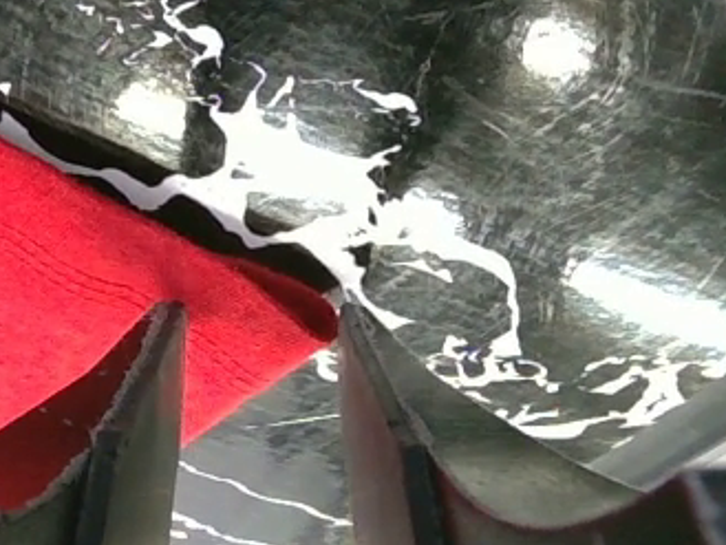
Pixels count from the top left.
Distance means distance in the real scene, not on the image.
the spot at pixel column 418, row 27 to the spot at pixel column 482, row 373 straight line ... 7.9 cm
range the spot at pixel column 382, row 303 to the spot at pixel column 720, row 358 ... 6.3 cm
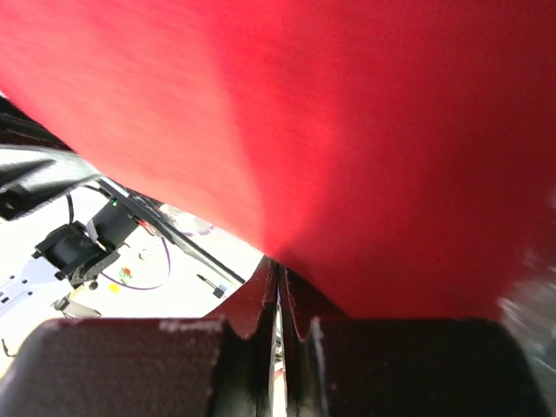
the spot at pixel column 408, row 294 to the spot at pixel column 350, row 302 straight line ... 2.1 cm
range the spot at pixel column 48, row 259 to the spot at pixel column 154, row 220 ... 15.4 cm
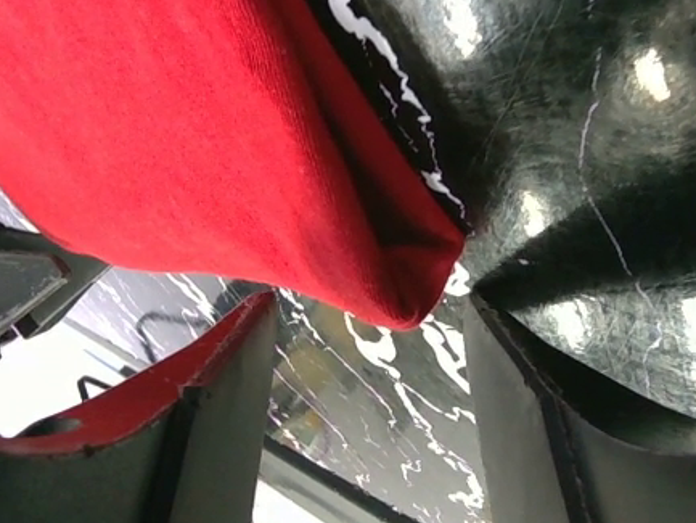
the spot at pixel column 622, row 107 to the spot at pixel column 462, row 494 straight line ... 22.0 cm
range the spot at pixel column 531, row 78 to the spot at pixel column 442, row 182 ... 3.5 cm
